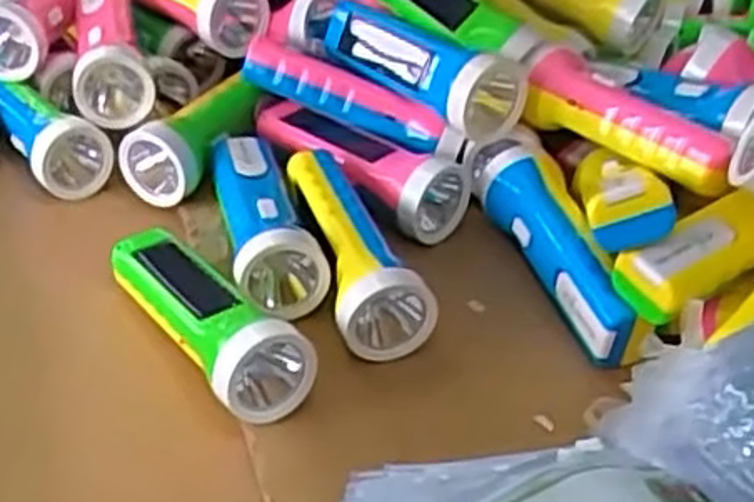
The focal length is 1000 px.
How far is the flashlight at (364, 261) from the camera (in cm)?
61.0
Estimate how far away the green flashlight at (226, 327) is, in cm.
56.7
